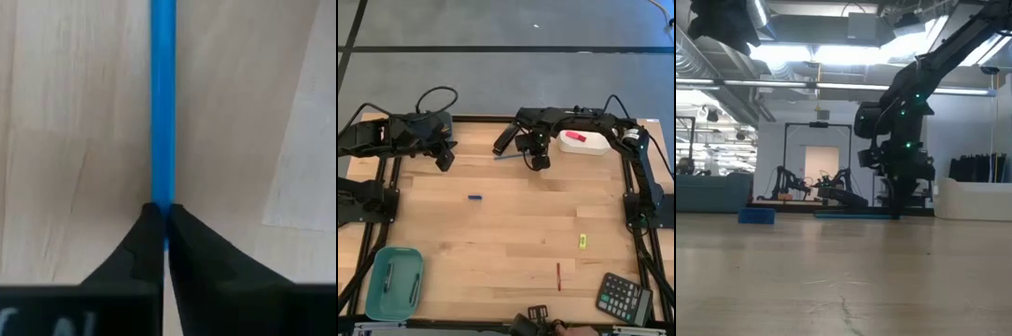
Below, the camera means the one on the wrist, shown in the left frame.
quick one: wrist camera frame, up or down for the fingers to point at the blue pencil seen at (162, 95)
up
